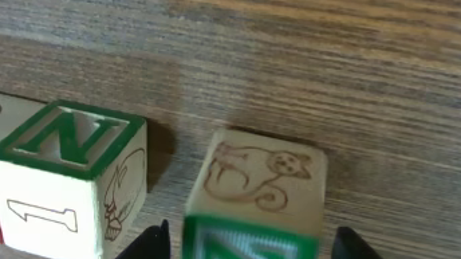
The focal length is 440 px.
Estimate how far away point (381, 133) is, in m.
0.111
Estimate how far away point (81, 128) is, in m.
0.116
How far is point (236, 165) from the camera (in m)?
0.108
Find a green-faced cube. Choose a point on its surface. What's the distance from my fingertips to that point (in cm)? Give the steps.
Where the fingertips would meet: pixel (249, 246), depth ≈ 9.5 cm
Green-faced cube: pixel (252, 223), depth ≈ 9.3 cm
Ahead = object depth - fingertip depth = 9.3 - 9.5 = -0.2 cm
Right of the fingertips ≈ 0.1 cm
Down from the fingertips ≈ -0.6 cm
Straight-line distance = √(ahead² + right² + down²) = √((-0.2)² + 0.1² + (-0.6)²) = 0.6 cm
